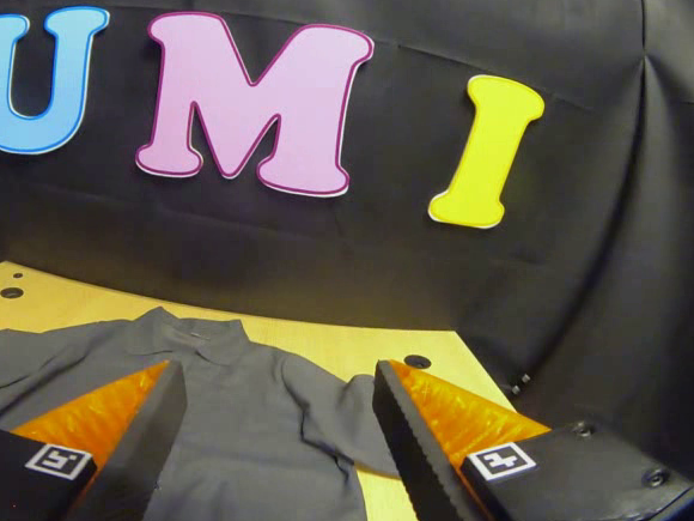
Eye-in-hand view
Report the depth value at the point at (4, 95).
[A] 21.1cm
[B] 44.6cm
B
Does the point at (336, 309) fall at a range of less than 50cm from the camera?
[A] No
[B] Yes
A
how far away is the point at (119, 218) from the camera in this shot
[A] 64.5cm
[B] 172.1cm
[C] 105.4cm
A
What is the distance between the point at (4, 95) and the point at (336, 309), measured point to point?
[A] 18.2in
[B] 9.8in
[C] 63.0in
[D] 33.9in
D
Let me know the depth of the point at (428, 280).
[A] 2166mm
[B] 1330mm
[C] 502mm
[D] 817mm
D
